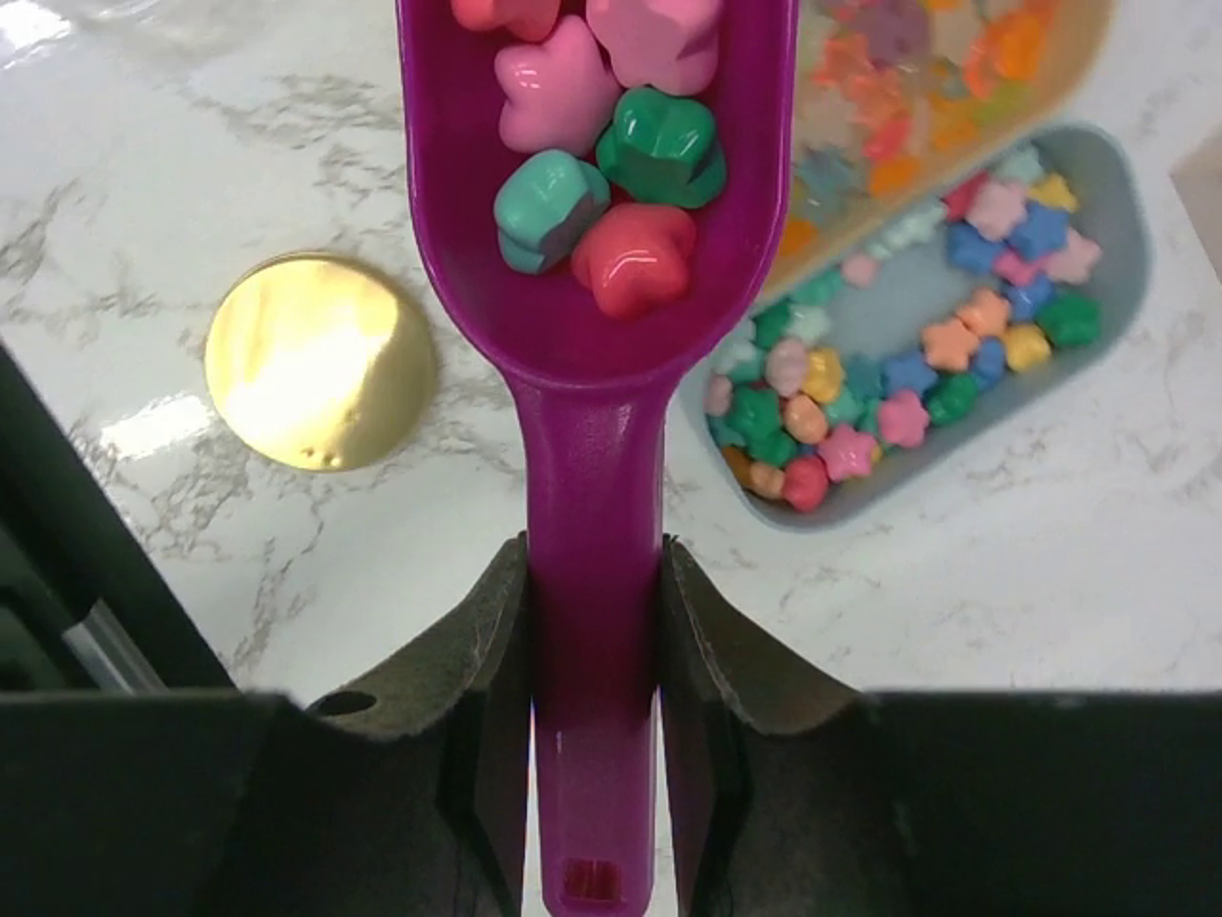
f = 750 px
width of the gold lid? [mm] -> The physical width of the gold lid comes out to 81 millimetres.
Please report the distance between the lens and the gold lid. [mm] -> The depth of the gold lid is 280 millimetres.
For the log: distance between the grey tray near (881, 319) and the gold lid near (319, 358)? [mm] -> The 3D distance between the grey tray near (881, 319) and the gold lid near (319, 358) comes to 232 millimetres.
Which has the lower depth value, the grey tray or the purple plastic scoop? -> Checking the grey tray against the purple plastic scoop, the one with less depth is the purple plastic scoop.
